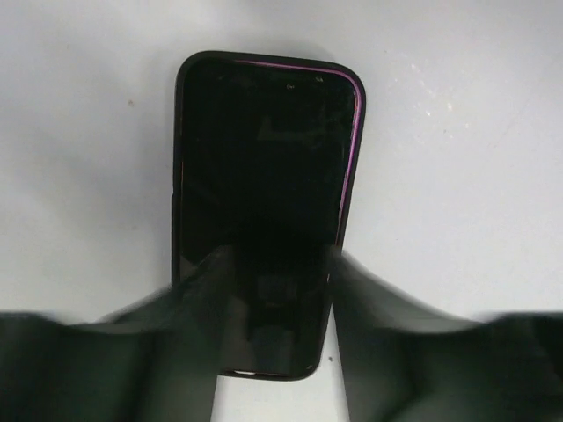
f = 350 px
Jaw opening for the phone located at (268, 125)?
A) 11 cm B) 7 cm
B
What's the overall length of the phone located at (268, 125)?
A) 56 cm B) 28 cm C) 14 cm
C
